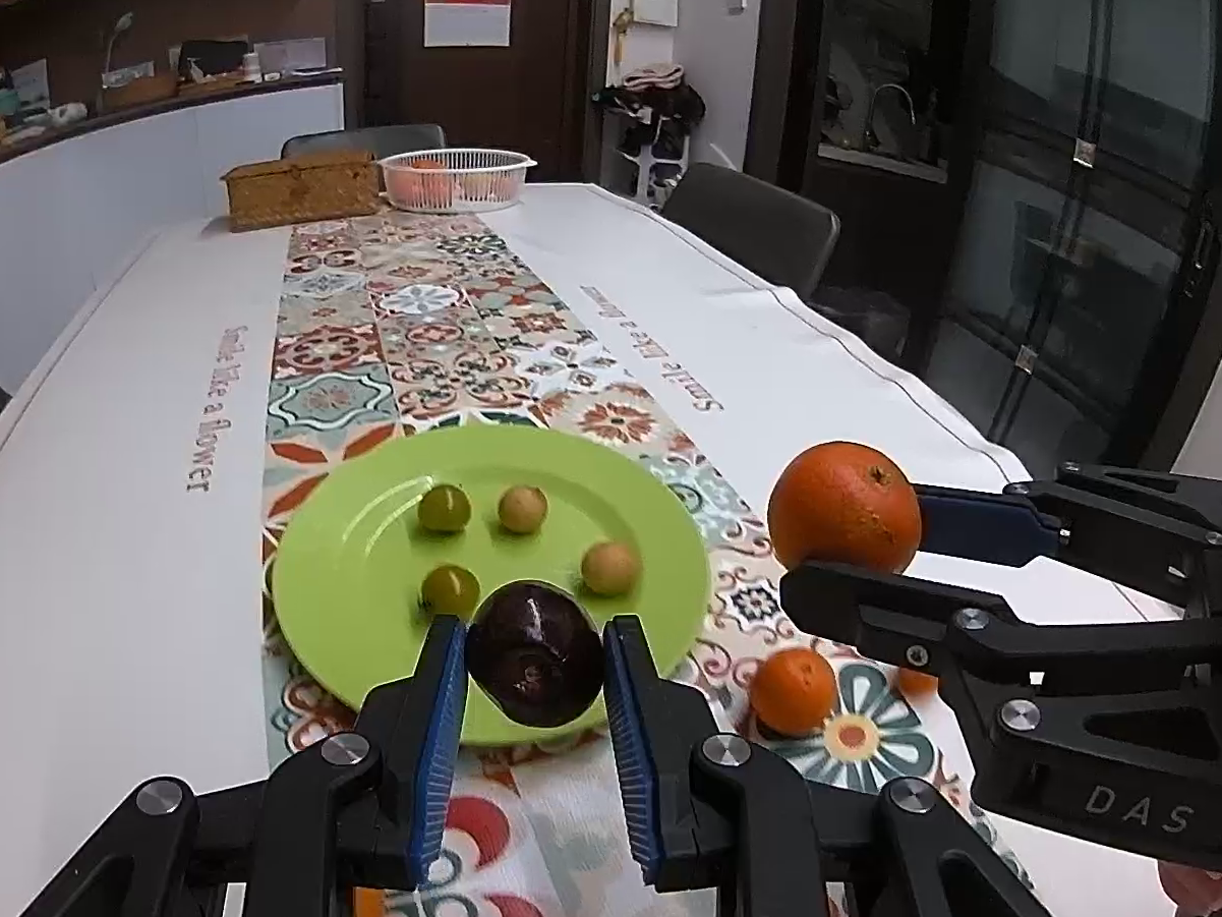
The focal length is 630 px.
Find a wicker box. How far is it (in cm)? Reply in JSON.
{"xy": [335, 183], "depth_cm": 89.5}
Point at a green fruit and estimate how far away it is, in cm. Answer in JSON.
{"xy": [448, 588], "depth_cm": 27.9}
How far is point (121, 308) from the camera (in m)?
0.640
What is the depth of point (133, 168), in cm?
144.4
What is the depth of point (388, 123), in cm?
205.2
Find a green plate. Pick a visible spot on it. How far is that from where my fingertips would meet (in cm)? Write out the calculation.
Where the fingertips would meet: at (533, 637), depth ≈ 13.1 cm
Green plate: at (351, 565), depth ≈ 31.0 cm
Forward = object depth - fingertip depth = 31.0 - 13.1 = 17.9 cm
Right of the fingertips ≈ -9.4 cm
Down from the fingertips ≈ 1.2 cm
Straight-line distance = sqrt(forward^2 + right^2 + down^2) = sqrt(17.9^2 + (-9.4)^2 + 1.2^2) = 20.3 cm
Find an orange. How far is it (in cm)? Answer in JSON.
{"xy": [844, 505], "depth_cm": 12.7}
